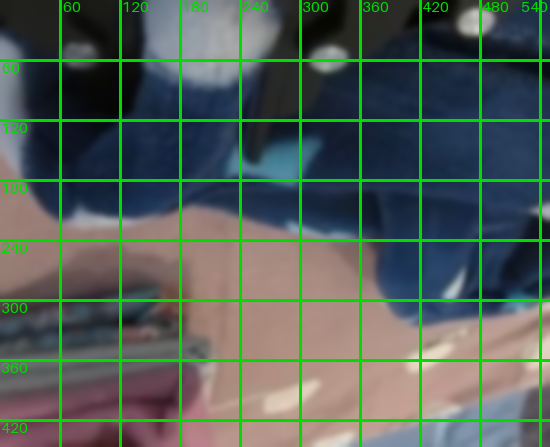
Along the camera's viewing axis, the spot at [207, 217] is 18.1 centimeters out.
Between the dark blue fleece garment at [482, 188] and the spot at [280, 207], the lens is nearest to the dark blue fleece garment at [482, 188].
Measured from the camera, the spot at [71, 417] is 16.3 centimeters away.
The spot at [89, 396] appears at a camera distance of 16.7 centimeters.
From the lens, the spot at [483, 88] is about 11.9 centimeters away.
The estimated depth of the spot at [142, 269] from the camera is 18.5 centimeters.
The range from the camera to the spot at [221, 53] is 7.4 centimeters.
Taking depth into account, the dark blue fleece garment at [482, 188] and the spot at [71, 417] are 16.9 centimeters apart.
